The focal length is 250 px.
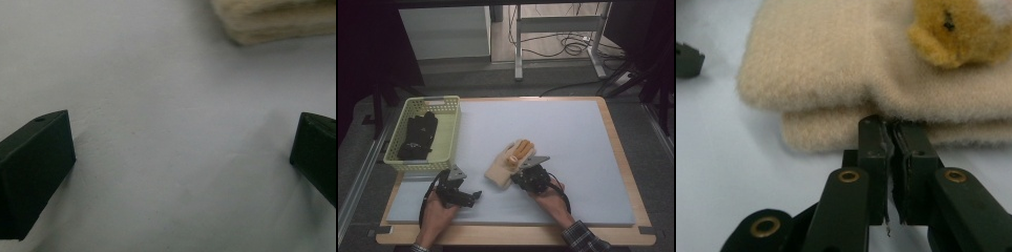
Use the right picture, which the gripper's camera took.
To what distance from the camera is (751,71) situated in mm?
91

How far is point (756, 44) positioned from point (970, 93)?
78mm

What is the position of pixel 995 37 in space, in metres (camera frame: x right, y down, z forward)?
(0.043, -0.025, 0.068)

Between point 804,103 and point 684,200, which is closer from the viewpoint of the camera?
point 804,103

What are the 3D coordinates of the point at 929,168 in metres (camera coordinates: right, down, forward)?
(0.025, 0.012, 0.071)

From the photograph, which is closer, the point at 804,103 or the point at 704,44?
the point at 804,103

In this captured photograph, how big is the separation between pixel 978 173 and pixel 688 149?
0.454 feet

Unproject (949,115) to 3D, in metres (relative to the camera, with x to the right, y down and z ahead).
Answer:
(0.036, -0.004, 0.083)

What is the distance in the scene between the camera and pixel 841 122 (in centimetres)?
9.6

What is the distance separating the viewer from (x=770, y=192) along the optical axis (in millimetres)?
118

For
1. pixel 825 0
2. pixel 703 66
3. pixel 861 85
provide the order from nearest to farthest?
1. pixel 861 85
2. pixel 825 0
3. pixel 703 66

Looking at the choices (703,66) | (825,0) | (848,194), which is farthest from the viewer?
(703,66)

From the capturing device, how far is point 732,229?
0.113 meters

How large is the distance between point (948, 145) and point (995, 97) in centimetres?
2.6

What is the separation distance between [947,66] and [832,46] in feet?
0.132

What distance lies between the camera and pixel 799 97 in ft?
0.293

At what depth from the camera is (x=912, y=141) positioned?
78mm

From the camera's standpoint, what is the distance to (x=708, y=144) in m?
0.135

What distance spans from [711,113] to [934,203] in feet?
0.415

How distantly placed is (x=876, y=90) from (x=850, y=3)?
0.043 m

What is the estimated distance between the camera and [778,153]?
0.127 meters

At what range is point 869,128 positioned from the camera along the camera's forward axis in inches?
3.45

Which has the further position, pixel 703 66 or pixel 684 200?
pixel 703 66
